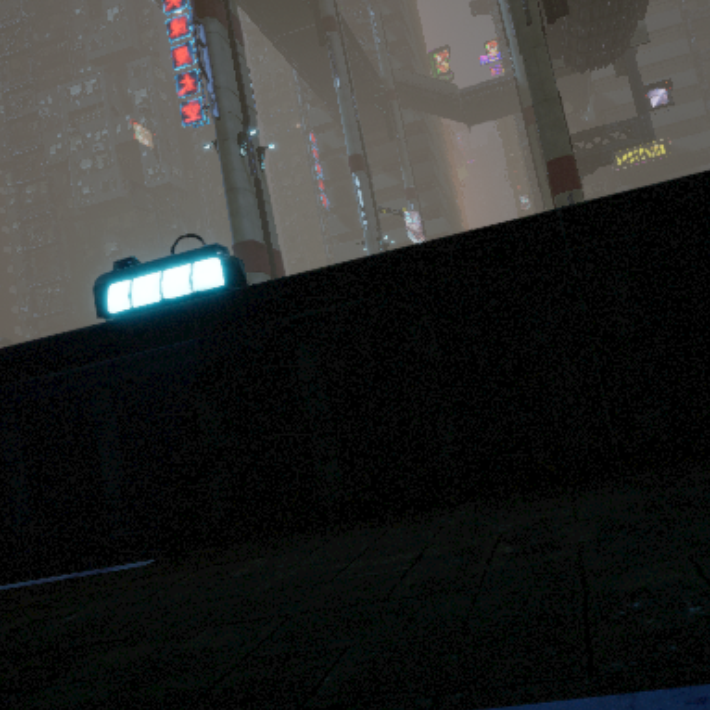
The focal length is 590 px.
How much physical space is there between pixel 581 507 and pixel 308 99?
66.9 m

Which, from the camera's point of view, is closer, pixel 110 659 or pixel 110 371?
pixel 110 659

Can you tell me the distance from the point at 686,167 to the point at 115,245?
206 feet

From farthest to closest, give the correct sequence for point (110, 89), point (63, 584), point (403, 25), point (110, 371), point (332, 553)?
point (110, 89) → point (403, 25) → point (110, 371) → point (63, 584) → point (332, 553)

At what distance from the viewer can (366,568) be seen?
3.17m

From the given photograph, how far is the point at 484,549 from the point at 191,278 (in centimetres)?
337

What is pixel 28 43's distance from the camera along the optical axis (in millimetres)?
76371

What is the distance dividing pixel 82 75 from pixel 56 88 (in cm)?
428

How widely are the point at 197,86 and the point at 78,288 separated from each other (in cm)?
5925

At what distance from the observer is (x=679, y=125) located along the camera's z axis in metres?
49.4

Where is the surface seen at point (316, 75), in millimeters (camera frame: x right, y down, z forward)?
(-2883, -23340, 49765)

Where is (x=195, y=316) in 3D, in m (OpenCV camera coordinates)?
(-1.27, -0.33, 5.20)

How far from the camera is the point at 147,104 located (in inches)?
2739

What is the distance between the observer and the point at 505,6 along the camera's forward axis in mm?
32874

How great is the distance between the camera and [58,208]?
3047 inches

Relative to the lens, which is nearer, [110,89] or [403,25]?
[403,25]

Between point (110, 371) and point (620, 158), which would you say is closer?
point (110, 371)

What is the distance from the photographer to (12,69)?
8082cm

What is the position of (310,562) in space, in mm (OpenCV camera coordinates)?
(-228, 1216, 3617)

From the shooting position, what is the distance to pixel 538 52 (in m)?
17.0

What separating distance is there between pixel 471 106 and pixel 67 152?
4731 centimetres

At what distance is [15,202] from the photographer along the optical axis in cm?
7547

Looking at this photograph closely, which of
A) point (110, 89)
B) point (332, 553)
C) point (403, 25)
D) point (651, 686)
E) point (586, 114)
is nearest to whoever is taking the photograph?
point (651, 686)
